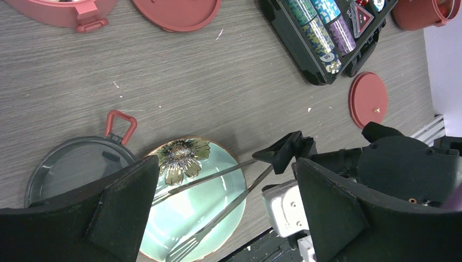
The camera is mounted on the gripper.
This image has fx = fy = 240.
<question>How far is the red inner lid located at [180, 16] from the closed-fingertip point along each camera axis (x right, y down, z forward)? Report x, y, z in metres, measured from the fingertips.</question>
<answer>-0.075, -0.198, 0.213</answer>
